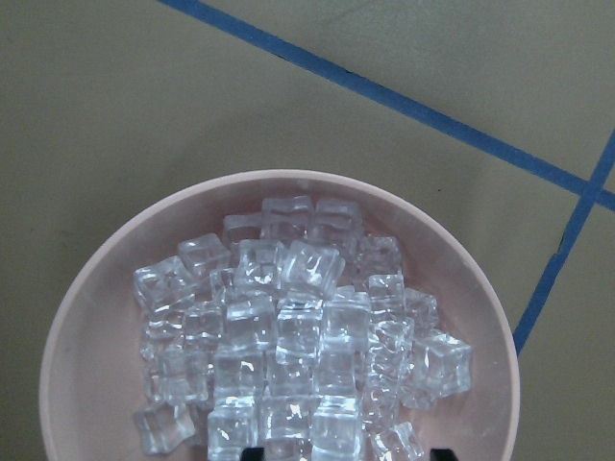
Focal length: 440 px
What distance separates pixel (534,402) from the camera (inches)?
11.6 inches
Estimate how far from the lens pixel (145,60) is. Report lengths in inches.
10.4 inches
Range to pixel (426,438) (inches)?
9.4 inches
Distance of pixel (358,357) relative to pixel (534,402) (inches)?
5.9 inches
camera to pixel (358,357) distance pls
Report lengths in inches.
9.0 inches
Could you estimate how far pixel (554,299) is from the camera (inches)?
11.3 inches
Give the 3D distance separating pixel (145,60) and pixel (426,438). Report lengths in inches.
10.6 inches
